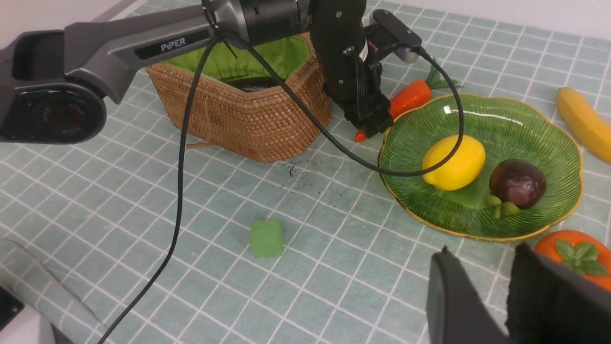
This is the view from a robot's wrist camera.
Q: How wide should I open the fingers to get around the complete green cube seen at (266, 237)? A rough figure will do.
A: 4cm.
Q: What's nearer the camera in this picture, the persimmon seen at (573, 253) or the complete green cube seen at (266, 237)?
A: The persimmon.
